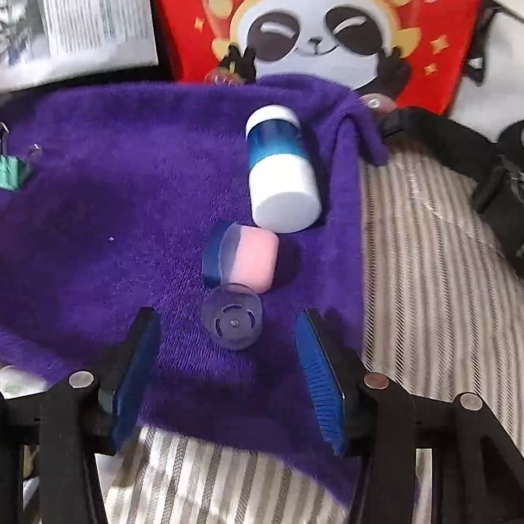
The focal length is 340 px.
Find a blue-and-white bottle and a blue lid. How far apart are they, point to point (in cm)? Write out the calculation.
Blue-and-white bottle: pixel (278, 176), depth ≈ 16.8 cm
Blue lid: pixel (215, 254), depth ≈ 16.3 cm
Offset in the image plane ≈ 5.0 cm
Depth offset = 16.8 - 16.3 = 0.5 cm
Straight-line distance = √(offset in the image plane² + depth offset²) = √(5.0² + 0.5²) = 5.0 cm
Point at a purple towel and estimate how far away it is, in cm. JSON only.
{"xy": [124, 231], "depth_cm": 20.0}
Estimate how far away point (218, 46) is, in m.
0.218
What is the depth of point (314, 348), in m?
0.094
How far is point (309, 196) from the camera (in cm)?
16.2
